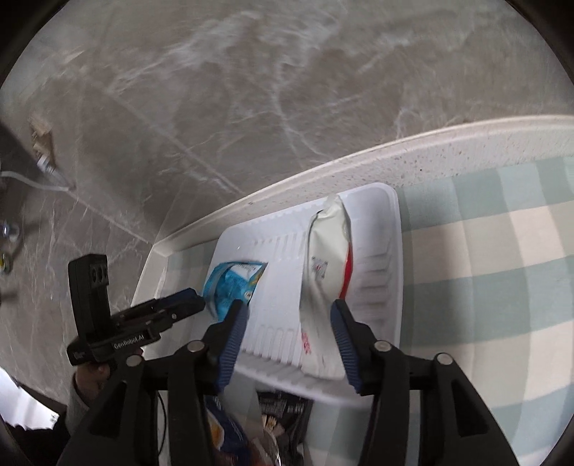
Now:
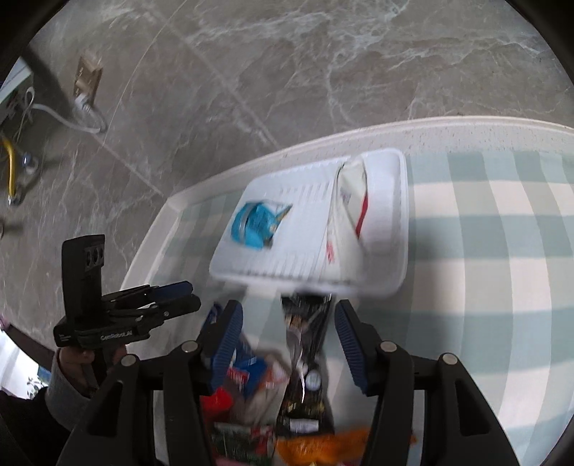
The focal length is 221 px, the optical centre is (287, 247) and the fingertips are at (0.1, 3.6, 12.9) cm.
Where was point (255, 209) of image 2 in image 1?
[224, 276]
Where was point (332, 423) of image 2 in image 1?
out of view
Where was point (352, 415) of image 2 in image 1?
out of view
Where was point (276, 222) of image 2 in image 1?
[251, 287]
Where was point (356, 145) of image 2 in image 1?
[332, 183]
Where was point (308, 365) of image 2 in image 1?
[289, 461]
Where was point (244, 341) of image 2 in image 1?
[232, 418]
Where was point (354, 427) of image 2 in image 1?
out of view
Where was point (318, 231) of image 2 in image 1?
[295, 300]
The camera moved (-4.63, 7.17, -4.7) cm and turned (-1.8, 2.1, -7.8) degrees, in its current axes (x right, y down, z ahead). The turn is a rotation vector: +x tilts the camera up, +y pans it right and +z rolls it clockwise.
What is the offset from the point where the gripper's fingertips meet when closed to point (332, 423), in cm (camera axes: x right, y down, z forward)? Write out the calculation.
Same point in image 1: out of view, so can't triangulate
Depth: about 14.8 cm
Right of the camera: about 4.0 cm
Down from the camera: about 15.8 cm
Offset = (right, down, depth) - fingertips = (4.0, 15.8, 14.8) - (0.1, 3.6, 12.9) = (3.9, 12.2, 1.9) cm
Is that point where the fingertips would close? no
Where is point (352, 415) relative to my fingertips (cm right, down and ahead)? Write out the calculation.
Same point in image 1: out of view, so can't triangulate
Depth: about 14.6 cm
Right of the camera: about 5.7 cm
Down from the camera: about 14.7 cm
Offset = (right, down, depth) - fingertips = (5.7, 14.7, 14.6) - (0.1, 3.6, 12.9) = (5.6, 11.1, 1.7) cm
Is that point where the fingertips would close? no
